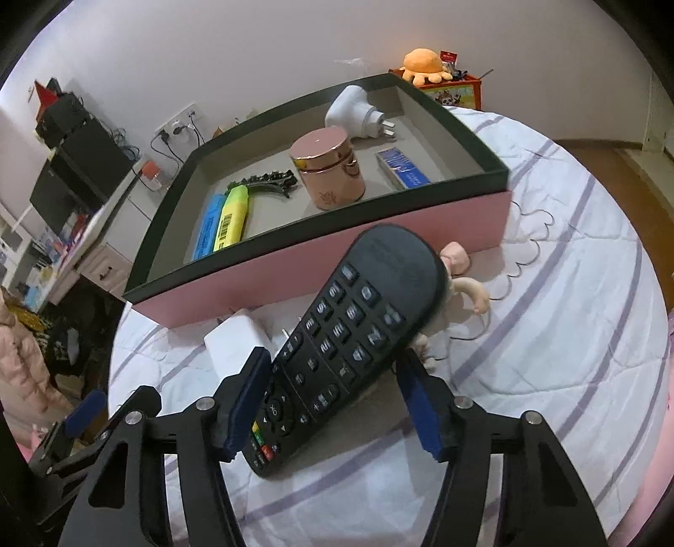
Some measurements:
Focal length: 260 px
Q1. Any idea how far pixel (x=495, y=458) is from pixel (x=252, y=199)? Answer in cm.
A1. ~29.0 centimetres

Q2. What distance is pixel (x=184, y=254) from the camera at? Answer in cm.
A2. ~24.7 centimetres

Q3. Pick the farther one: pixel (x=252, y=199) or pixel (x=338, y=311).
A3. Pixel (x=252, y=199)

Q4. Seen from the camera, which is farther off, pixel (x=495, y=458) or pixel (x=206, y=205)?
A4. Pixel (x=206, y=205)

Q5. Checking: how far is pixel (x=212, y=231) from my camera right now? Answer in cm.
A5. ~22.8 centimetres

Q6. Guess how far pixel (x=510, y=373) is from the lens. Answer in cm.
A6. ~10.5 centimetres

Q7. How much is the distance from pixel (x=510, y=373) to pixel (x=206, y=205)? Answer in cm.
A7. ~34.1 centimetres

